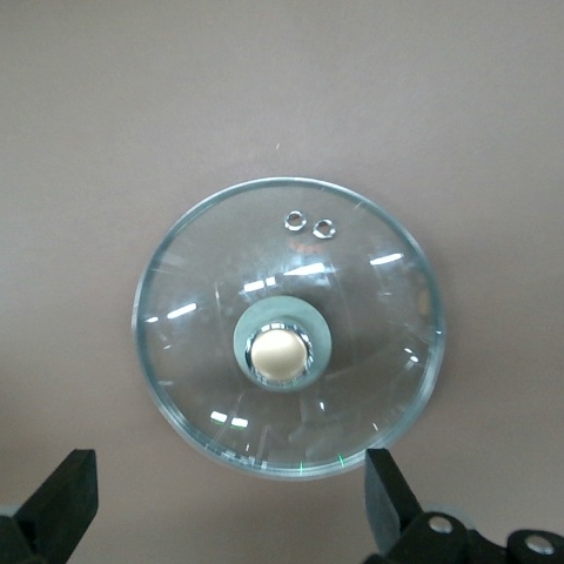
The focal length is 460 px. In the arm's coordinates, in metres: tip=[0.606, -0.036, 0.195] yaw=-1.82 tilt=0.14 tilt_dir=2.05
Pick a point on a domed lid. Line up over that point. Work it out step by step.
Domed lid: at (287, 317)
Spot straight below the gripper: (270, 336)
Error right in the image ≈ 0.011 m
Error up in the image ≈ 0.010 m
Image right, in the arm's axes = (cos(yaw), sin(yaw)) = (cos(-1.82), sin(-1.82)) = (-0.247, -0.969)
Image up, in the arm's axes = (-sin(yaw), cos(yaw)) = (0.969, -0.247)
Move = error right × image right + error up × image up = 0.011 × (-0.247, -0.969) + 0.010 × (0.969, -0.247) = (0.007, -0.013) m
Target = tip + move = (0.606, -0.036) + (0.007, -0.013) = (0.613, -0.049) m
Distance to move = √(0.007² + (-0.013)²) = 0.015 m
Already lined up (within 0.02 m)? 0.015 < 0.02, so yes
